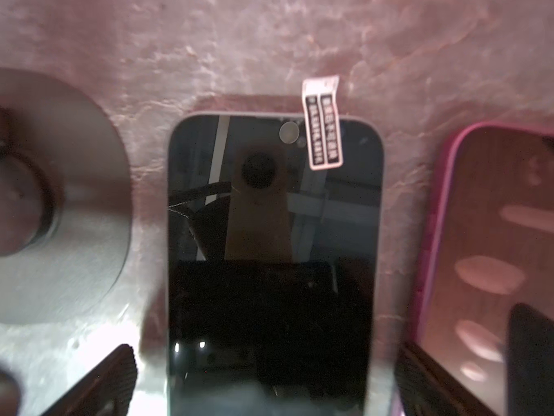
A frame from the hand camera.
1. depth of the flat phone at (274,263)
1) 9.4 cm 2) 4.8 cm
1
2. State how much farther from the camera point (387,342) is than point (10,151).
1) 2.4 cm 2) 1.2 cm 3) 0.3 cm 4) 0.6 cm
1
3. Looking at this photo, what's the depth of point (231,188)?
1) 8.9 cm 2) 15.5 cm
1
